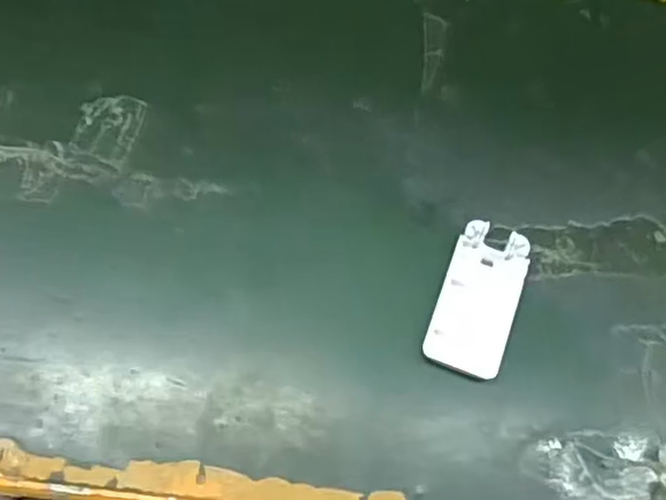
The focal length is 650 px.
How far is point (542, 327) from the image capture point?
0.403 m

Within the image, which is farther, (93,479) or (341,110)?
(341,110)

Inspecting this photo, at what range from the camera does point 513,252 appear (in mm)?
411

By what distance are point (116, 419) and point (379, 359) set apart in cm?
16.0

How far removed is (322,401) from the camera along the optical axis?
0.385m

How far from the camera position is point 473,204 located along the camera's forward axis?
0.429 metres

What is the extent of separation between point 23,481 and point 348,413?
19.0 centimetres

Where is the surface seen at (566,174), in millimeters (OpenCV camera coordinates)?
(159, -51, 440)

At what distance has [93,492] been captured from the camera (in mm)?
369

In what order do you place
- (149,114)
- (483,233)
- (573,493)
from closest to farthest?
1. (573,493)
2. (483,233)
3. (149,114)

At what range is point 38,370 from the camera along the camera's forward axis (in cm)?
39.3

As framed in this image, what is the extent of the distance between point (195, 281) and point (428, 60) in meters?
0.233

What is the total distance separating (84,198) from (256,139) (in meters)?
0.121

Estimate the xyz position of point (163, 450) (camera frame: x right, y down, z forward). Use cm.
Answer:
(-9.9, 11.7, 37.9)

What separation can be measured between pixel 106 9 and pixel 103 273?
0.207 metres

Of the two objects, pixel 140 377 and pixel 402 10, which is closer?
pixel 140 377

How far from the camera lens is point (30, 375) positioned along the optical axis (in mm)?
392

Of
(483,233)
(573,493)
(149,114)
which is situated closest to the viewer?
(573,493)

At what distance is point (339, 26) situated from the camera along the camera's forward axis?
0.479 metres

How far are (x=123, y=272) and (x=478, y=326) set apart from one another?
0.223 metres

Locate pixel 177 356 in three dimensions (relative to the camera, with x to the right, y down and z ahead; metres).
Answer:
(-0.094, 0.064, 0.389)

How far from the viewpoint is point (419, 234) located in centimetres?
41.7

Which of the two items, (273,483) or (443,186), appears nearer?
(273,483)
